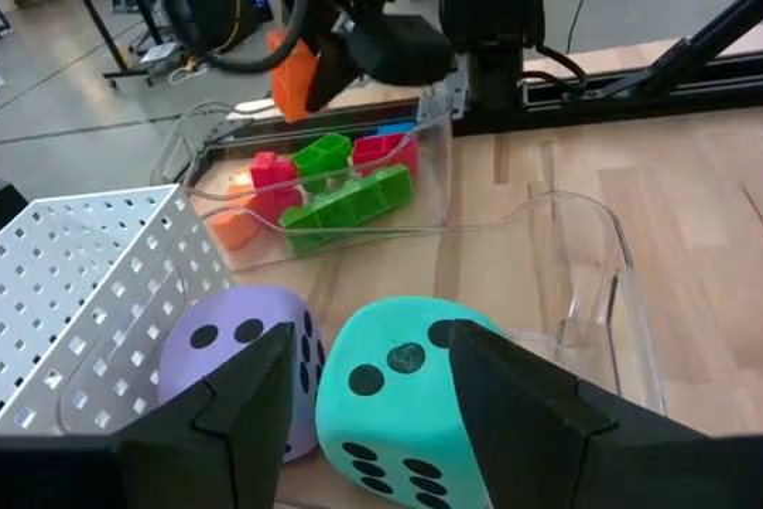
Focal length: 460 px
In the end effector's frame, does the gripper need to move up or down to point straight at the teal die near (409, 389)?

down

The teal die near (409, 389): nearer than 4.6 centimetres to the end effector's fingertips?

no

